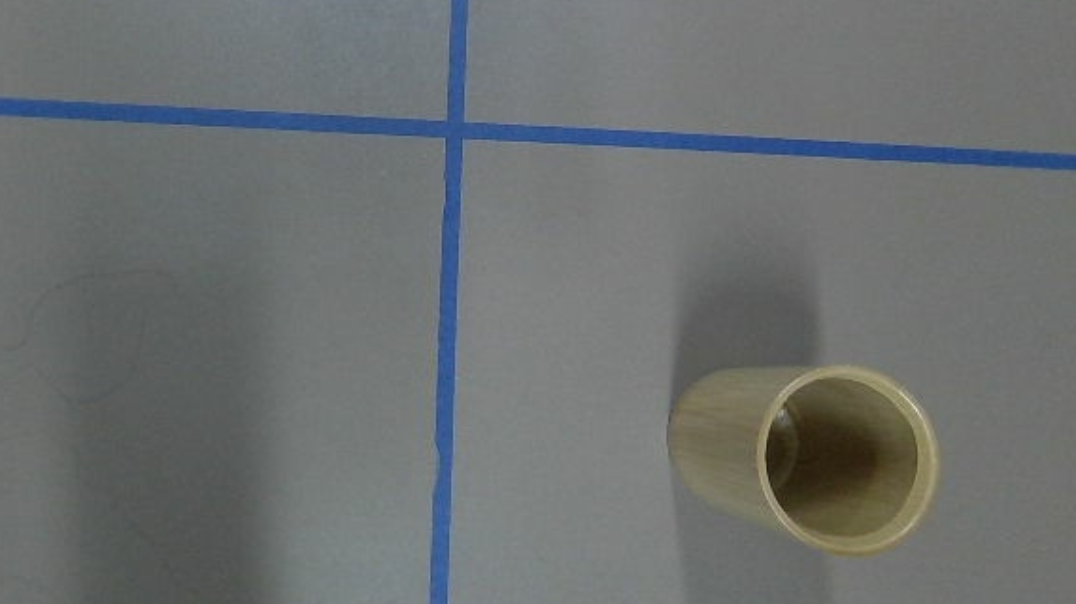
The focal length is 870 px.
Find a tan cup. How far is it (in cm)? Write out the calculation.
Position in the image: (818, 453)
Opposite edges: (683, 394), (934, 494)
Size in pixels = sqrt((934 - 683)**2 + (494 - 394)**2) = 270 px
Physical size ~ 13.8 cm
Distance from the camera = focal length * physical size / size in pixels = 870 * 13.8 / 270 = 44.5 cm
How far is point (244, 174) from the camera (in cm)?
48.9
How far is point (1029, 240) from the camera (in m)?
0.526
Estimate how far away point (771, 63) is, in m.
0.524
